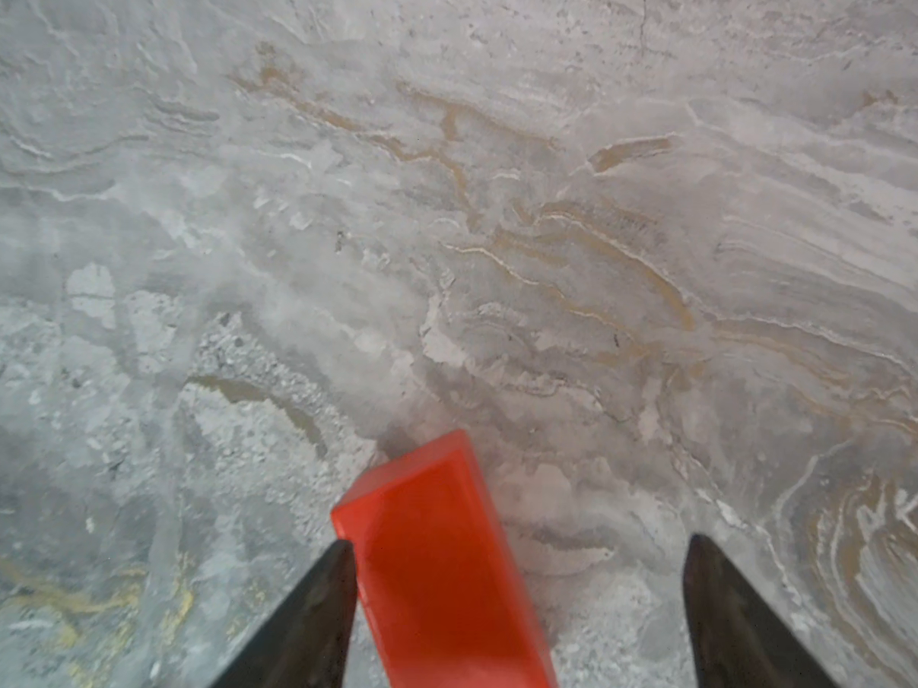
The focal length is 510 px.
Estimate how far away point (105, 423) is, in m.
0.13
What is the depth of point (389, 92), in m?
0.15
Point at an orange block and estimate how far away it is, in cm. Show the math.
Position in the image: (440, 586)
Endpoints: (373, 635), (522, 581)
Span in pixels = sqrt((522 - 373)^2 + (635 - 581)^2) = 158 px
Actual span ≈ 3.3 cm
Distance = focal length * actual span / span in pixels = 510 * 3.3 / 158 = 10.7 cm
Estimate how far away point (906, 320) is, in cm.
15.0
